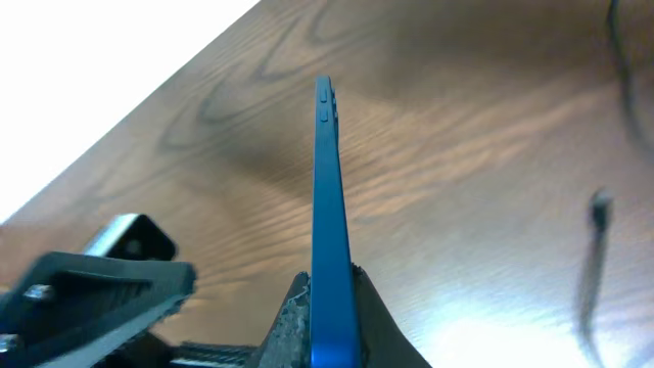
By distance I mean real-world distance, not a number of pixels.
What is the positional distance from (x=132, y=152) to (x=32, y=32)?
0.216 metres

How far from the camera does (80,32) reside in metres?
0.403

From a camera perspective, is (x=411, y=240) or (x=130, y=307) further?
(x=411, y=240)

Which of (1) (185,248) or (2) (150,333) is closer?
(2) (150,333)

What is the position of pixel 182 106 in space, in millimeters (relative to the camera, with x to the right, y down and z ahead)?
(-222, -119, 518)

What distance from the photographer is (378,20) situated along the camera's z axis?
1.302 ft

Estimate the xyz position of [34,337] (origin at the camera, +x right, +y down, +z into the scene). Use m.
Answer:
(-0.109, 0.059, 0.124)

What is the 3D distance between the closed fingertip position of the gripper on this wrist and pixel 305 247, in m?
0.321

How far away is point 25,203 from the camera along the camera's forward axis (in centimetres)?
68.2

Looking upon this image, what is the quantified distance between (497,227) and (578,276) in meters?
0.078

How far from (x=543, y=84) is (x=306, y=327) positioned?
0.358m

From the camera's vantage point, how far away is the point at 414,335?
1.151ft

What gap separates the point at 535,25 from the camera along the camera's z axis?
328 mm

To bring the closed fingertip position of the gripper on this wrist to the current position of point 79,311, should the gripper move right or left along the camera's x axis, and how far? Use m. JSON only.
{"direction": "left", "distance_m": 0.099}

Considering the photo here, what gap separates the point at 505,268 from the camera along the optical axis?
0.322 metres

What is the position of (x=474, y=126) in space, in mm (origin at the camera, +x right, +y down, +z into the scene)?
(157, -59, 344)

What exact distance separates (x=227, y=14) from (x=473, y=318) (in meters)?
0.490

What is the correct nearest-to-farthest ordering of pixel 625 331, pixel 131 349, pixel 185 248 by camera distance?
pixel 131 349 < pixel 625 331 < pixel 185 248

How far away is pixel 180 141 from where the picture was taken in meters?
0.514

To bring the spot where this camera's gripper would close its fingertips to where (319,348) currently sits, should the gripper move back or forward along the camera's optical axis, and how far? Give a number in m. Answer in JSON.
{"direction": "back", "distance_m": 0.033}

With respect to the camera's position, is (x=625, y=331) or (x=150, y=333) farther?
(x=625, y=331)

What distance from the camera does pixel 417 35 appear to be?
1.234 feet

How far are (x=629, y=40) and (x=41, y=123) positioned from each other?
749 millimetres

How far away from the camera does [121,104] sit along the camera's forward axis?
1.775 ft

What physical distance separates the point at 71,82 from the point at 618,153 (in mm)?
655

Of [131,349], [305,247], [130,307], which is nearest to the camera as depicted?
[130,307]

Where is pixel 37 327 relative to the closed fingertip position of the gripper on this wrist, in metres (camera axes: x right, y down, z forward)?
(-0.111, 0.021, 0.032)
